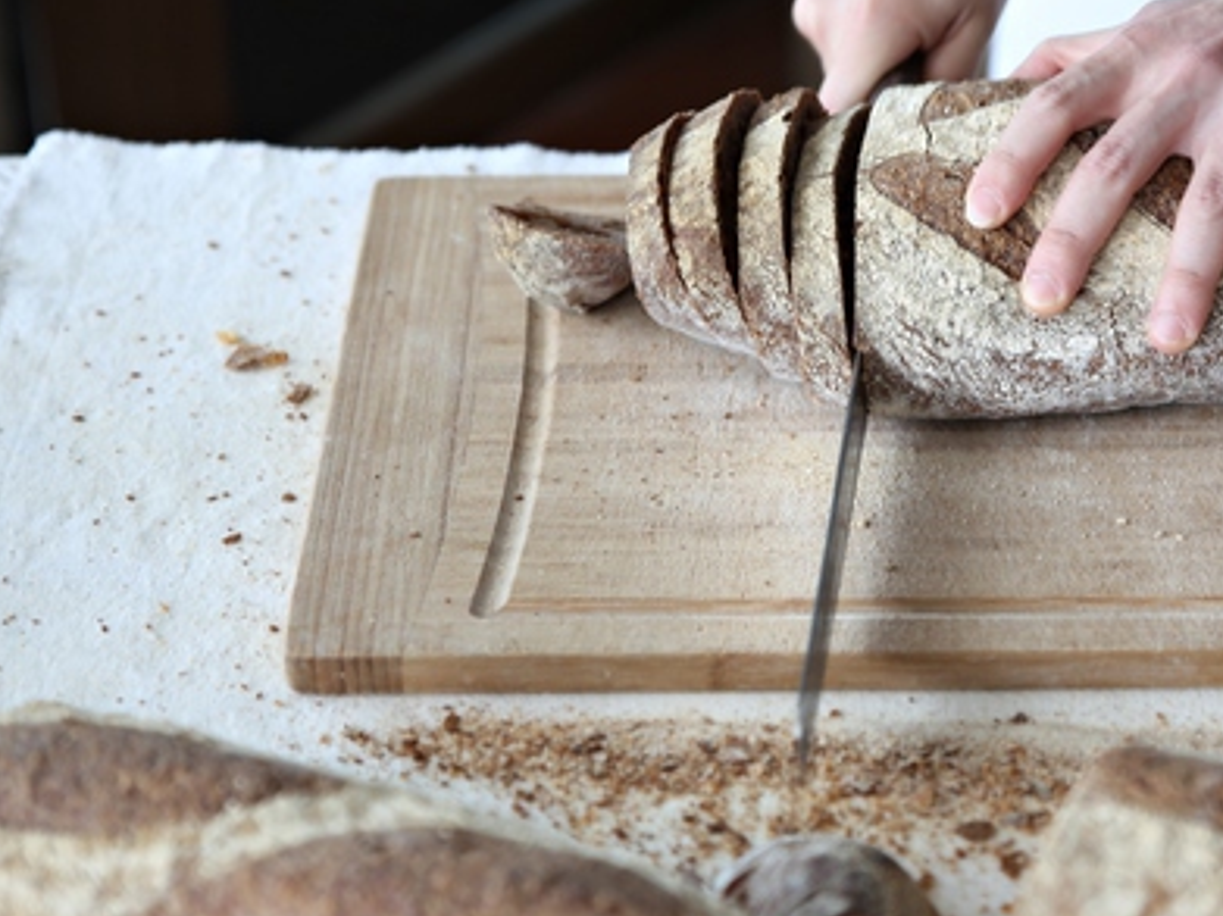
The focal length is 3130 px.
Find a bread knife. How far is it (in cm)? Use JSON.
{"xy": [830, 564], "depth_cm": 86.2}
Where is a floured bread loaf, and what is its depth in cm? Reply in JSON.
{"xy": [968, 276], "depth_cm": 91.6}
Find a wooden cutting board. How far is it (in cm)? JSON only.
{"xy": [1024, 523], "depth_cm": 90.5}
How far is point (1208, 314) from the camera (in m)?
0.913
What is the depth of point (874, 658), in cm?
85.9
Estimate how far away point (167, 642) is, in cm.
87.9
